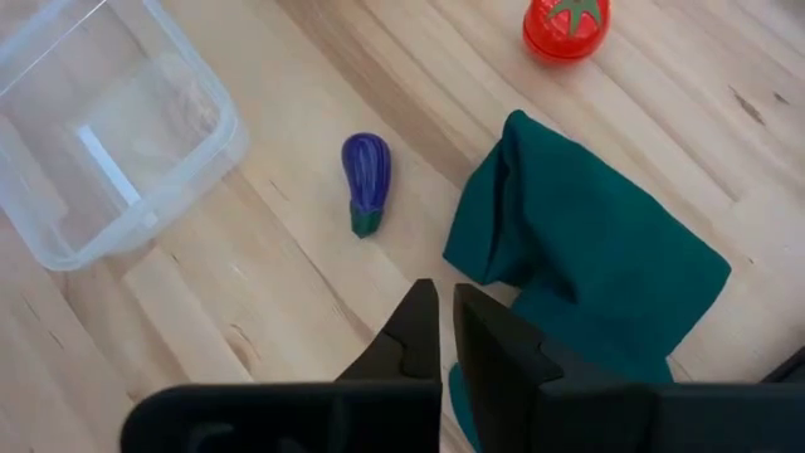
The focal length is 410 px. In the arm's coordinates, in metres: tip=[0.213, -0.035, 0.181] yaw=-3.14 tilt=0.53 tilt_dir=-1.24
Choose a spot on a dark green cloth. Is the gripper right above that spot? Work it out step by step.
Dark green cloth: pixel (562, 233)
Going straight down, the gripper lands at: (464, 293)
Error right in the picture ≈ 0.060 m
Error up in the picture ≈ 0.037 m
Picture right, in the arm's axes = (cos(yaw), sin(yaw)) = (cos(-3.14), sin(-3.14)) = (-1.000, -0.002)
Picture up, in the arm's axes = (-sin(yaw), cos(yaw)) = (0.002, -1.000)
Move = error right * picture right + error up * picture up = 0.060 * (-1.000, -0.002) + 0.037 * (0.002, -1.000) = (-0.060, -0.037) m
New position = tip + move = (0.213, -0.035) + (-0.060, -0.037) = (0.153, -0.072) m
Length of the move = sqrt((-0.060)^2 + (-0.037)^2) = 0.070 m
Lined up (within 0.02 m)? 0.070 >= 0.02, so no
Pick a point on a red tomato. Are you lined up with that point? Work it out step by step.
Red tomato: pixel (566, 24)
Going straight down, the gripper lands at: (464, 293)
Error right in the picture ≈ 0.069 m
Error up in the picture ≈ 0.172 m
Picture right, in the arm's axes = (cos(yaw), sin(yaw)) = (cos(-3.14), sin(-3.14)) = (-1.000, -0.002)
Picture up, in the arm's axes = (-sin(yaw), cos(yaw)) = (0.002, -1.000)
Move = error right * picture right + error up * picture up = 0.069 * (-1.000, -0.002) + 0.172 * (0.002, -1.000) = (-0.069, -0.172) m
New position = tip + move = (0.213, -0.035) + (-0.069, -0.172) = (0.144, -0.207) m
Length of the move = sqrt((-0.069)^2 + (-0.172)^2) = 0.185 m
Lined up (within 0.02 m)? 0.185 >= 0.02, so no
